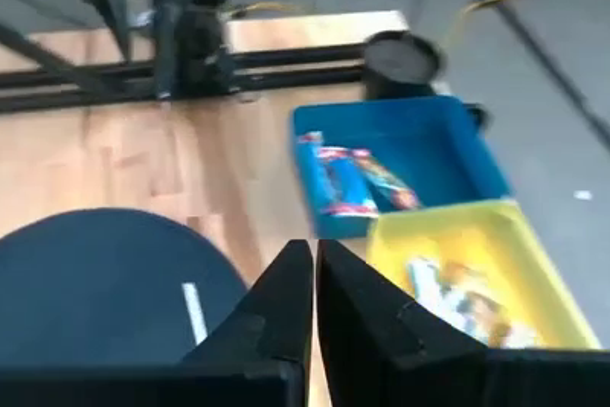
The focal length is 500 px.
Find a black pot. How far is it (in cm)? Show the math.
Pixel: (403, 58)
Endpoints: (365, 64), (443, 64)
Size in the image = 443 - 365 = 78 px
Physical size ≈ 11.7 cm
Depth = focal length × physical size / size in the image = 500 × 11.7 / 78 = 75.0 cm
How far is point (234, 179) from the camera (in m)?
0.683
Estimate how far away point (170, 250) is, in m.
0.607
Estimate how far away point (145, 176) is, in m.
0.677
